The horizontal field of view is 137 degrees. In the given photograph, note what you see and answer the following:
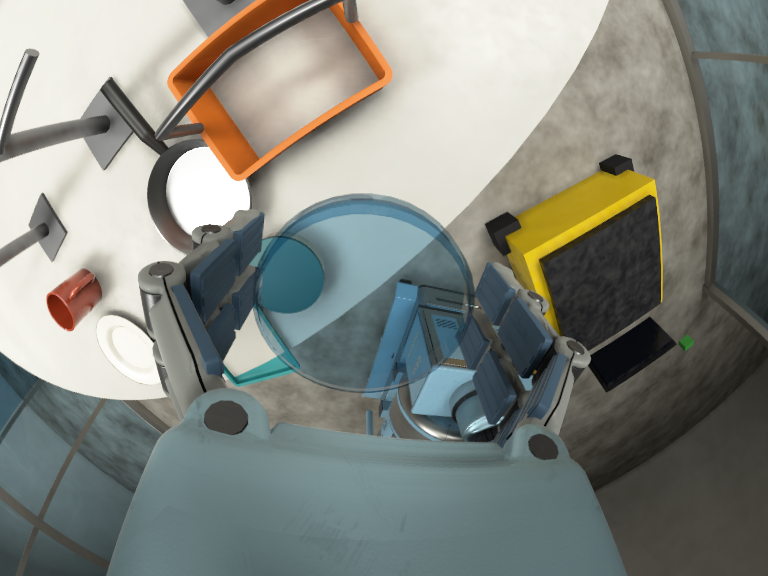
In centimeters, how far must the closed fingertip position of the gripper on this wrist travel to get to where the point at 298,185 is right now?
28.0

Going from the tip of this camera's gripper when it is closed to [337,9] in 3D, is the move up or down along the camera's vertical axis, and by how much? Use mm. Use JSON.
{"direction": "up", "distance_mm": 274}

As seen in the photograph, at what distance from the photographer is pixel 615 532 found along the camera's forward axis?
2655mm

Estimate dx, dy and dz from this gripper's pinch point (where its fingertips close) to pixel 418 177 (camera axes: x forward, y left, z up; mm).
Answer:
(231, -49, 136)

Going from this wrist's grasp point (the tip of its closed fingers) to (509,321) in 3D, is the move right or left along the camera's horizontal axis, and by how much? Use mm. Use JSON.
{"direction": "right", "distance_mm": 57}

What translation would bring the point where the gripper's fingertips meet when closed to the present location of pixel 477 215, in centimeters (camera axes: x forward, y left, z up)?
(116.9, -40.8, 31.1)

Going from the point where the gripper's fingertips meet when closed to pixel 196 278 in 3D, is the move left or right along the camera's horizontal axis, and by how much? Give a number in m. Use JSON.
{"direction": "left", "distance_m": 0.047}

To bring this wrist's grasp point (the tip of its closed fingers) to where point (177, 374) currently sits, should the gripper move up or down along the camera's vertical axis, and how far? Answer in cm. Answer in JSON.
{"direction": "down", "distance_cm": 1.9}

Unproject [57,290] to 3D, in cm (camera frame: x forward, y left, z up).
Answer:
(33.6, 54.2, -0.4)

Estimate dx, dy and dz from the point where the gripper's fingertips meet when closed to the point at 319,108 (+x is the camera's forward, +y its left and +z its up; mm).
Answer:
(182, 69, 210)

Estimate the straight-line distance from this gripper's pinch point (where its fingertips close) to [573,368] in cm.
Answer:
9.4

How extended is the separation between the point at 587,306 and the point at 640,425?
2.694 metres

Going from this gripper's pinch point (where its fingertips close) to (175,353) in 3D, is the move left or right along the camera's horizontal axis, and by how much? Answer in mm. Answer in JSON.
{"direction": "left", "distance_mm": 39}

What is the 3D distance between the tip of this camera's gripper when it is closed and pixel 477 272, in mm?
1382

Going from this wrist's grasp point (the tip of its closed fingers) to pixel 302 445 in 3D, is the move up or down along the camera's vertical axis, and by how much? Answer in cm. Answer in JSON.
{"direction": "down", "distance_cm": 2.7}

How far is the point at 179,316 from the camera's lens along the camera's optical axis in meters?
0.065

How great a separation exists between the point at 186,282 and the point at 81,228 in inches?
21.50

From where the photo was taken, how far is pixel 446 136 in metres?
0.354

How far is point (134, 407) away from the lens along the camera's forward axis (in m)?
1.838

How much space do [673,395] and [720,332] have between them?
2.745 ft
